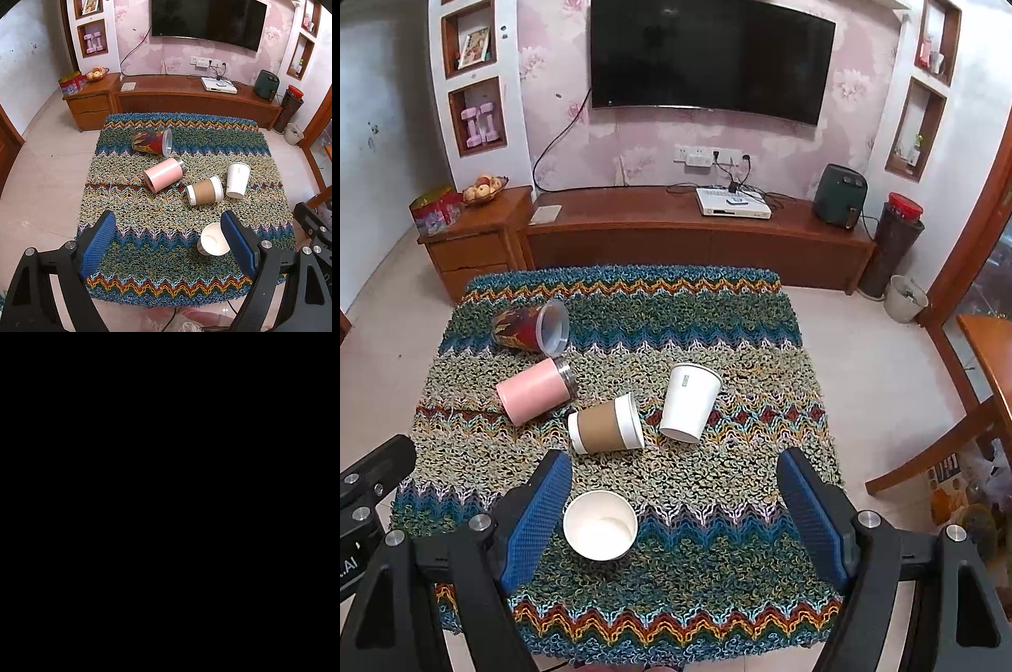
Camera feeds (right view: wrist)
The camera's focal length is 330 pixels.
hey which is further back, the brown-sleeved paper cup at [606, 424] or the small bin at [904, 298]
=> The small bin.
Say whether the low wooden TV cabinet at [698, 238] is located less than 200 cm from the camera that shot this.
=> yes
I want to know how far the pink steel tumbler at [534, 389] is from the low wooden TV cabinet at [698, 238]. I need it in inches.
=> About 46.1 in.
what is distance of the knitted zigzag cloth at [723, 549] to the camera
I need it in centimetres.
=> About 32.3 cm.
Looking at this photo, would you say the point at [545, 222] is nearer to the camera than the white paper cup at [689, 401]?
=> no
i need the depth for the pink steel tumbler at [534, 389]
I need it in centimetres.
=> Its depth is about 39.3 cm.
